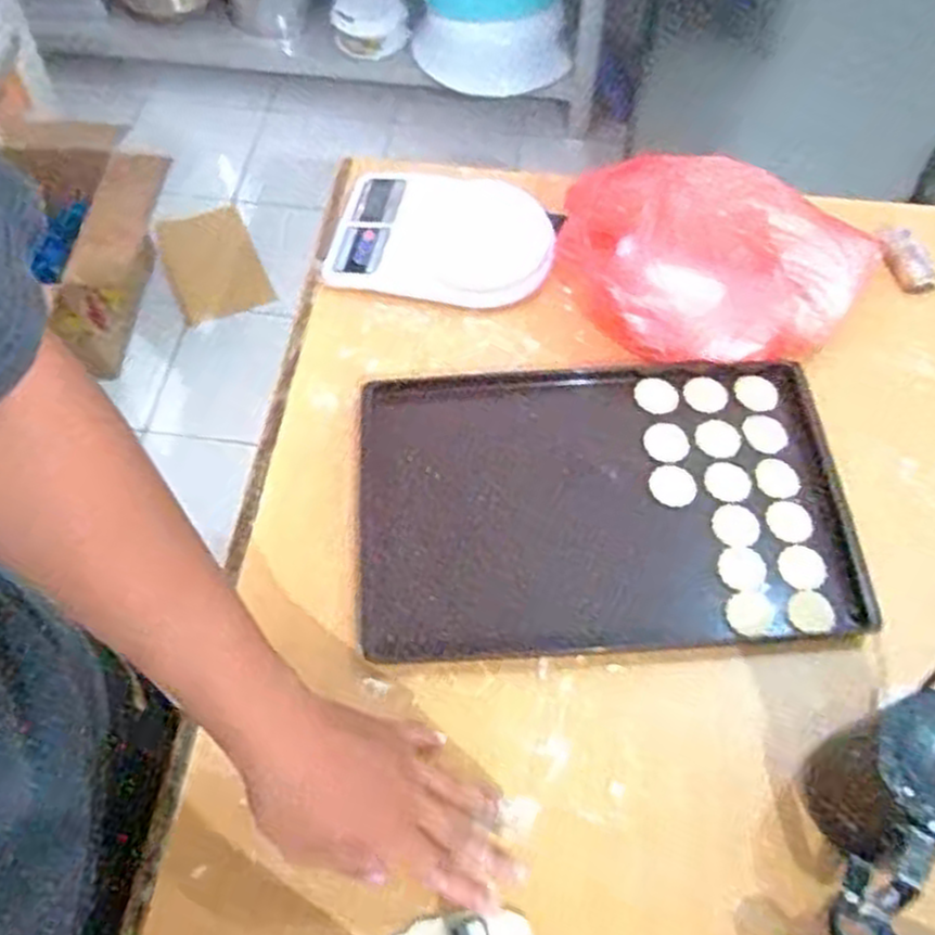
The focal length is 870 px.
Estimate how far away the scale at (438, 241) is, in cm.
80.6
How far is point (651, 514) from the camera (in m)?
0.675
